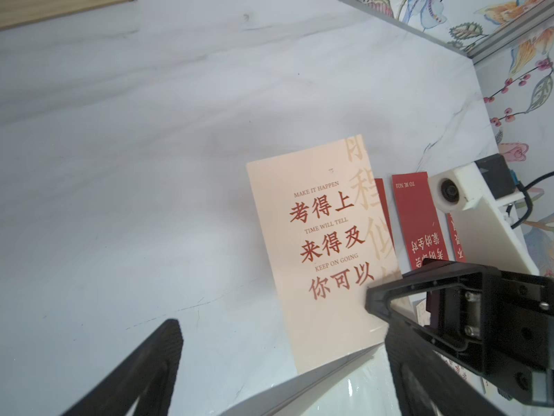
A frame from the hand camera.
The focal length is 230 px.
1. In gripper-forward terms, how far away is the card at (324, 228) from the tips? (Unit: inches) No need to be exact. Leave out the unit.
3
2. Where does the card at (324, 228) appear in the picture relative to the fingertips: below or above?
above
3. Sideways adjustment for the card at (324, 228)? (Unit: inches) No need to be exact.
right: 1
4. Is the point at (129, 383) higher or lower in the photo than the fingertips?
lower
